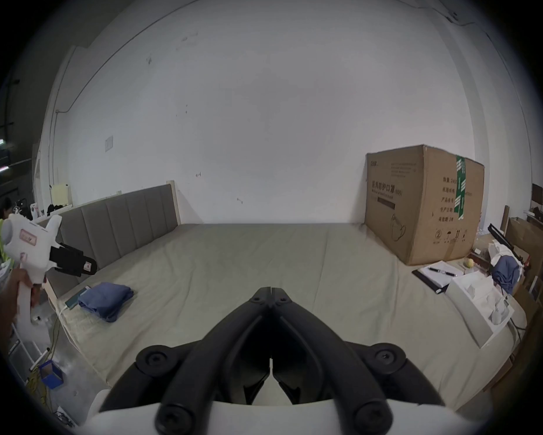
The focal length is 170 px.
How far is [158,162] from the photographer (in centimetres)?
123.0

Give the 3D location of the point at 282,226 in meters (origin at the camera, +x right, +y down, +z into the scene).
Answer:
(0.071, 0.061, 1.116)

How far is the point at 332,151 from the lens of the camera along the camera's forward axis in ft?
3.379

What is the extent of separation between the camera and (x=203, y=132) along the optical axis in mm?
1112

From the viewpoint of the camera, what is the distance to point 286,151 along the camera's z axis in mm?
1077

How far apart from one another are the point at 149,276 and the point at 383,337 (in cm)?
83.9

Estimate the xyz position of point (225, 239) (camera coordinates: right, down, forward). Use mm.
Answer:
(-266, 128, 930)

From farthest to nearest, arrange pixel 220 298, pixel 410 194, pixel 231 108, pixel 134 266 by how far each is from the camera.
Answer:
pixel 231 108 > pixel 134 266 > pixel 410 194 > pixel 220 298

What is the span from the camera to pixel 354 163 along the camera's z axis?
1025 mm

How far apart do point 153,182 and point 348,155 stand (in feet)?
5.428

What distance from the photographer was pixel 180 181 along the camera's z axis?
48.99 inches

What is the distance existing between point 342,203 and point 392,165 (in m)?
0.483

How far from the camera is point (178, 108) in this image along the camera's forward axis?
42.22 inches

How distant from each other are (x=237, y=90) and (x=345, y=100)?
780 mm

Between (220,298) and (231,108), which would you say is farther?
(231,108)

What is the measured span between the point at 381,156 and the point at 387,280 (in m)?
0.685

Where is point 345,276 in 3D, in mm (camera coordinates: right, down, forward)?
(267, 214, 542)

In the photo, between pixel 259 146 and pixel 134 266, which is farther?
pixel 259 146

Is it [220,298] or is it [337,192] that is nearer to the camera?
[220,298]

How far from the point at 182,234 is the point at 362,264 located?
1.093m

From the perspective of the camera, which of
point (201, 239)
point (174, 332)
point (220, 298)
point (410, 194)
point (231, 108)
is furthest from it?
point (231, 108)

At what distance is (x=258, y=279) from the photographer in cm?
56.7

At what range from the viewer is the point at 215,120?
42.31 inches
